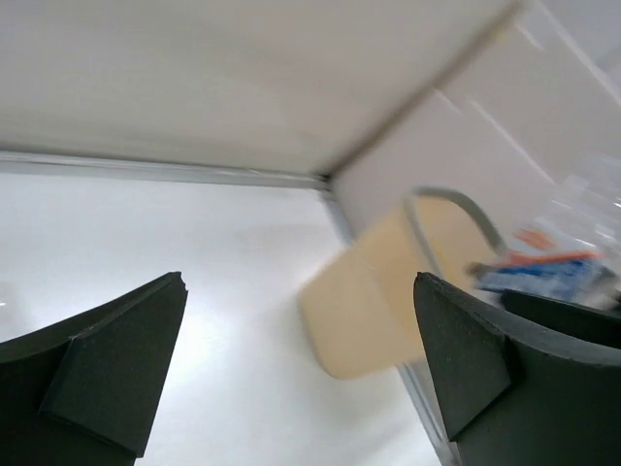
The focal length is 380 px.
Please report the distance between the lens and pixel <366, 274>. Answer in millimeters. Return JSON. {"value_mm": 573}
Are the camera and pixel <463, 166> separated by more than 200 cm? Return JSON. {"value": false}
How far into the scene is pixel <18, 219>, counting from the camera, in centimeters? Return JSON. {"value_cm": 49.5}
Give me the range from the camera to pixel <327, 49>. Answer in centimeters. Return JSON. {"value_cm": 61.8}
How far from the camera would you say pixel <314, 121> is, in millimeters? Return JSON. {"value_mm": 776}
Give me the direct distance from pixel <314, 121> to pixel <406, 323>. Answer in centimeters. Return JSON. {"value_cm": 45.5}
